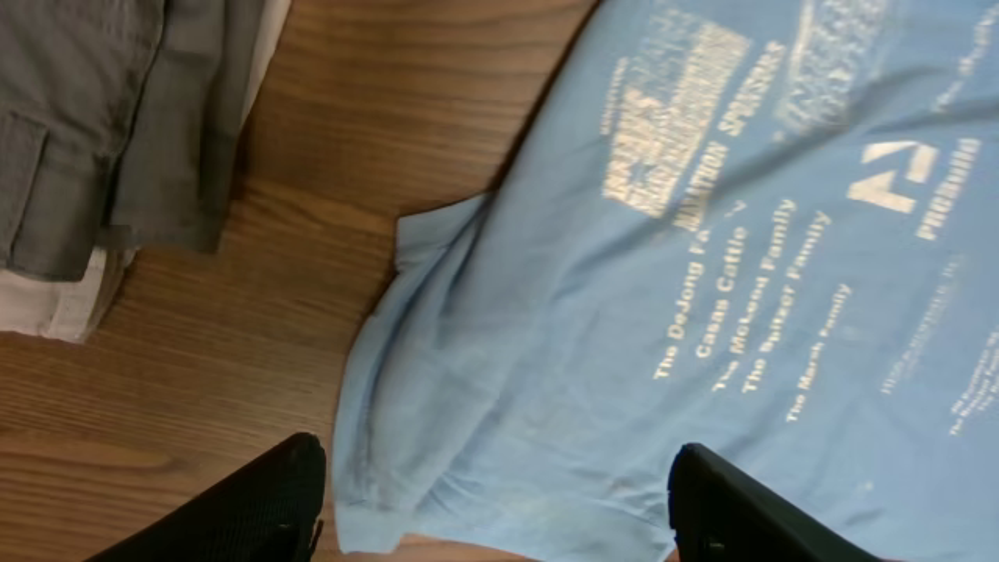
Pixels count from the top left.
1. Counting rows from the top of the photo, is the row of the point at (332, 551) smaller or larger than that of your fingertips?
larger
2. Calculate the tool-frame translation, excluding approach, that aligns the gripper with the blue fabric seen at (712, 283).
11.7 cm right and 5.1 cm down
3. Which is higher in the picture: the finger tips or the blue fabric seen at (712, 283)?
the blue fabric seen at (712, 283)
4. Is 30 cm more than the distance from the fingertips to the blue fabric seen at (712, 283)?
yes
